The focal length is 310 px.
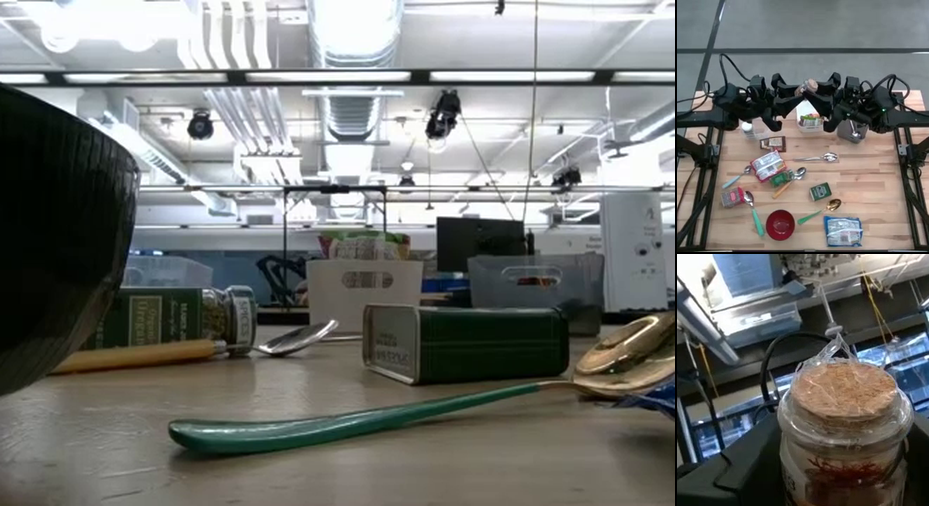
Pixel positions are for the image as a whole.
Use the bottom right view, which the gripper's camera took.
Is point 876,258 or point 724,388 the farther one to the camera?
point 724,388

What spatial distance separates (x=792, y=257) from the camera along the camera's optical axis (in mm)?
3312

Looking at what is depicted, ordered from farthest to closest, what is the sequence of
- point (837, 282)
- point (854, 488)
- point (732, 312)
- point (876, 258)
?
1. point (837, 282)
2. point (876, 258)
3. point (732, 312)
4. point (854, 488)

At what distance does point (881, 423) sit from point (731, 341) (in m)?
4.509

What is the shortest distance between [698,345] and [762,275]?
2.617 m

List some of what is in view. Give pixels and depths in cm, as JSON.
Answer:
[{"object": "jar", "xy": [845, 449], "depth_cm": 7.4}]

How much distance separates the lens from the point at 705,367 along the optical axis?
486.9 centimetres

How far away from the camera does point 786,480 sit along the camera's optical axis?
3.44 inches

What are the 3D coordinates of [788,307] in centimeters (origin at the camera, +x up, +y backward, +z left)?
(95.3, -403.4, 18.0)

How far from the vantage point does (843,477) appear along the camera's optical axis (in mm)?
77

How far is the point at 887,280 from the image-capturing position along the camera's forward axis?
490.0 centimetres

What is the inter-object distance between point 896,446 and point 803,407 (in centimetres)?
2.7

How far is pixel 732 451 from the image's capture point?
0.076m

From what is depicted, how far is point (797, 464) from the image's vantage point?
8.1 cm

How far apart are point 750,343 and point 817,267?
1710 mm

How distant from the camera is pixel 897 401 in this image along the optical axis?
0.083 metres

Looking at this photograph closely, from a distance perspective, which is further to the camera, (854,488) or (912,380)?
(912,380)

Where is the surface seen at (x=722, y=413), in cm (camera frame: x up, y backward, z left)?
(-52.9, -501.2, 129.7)
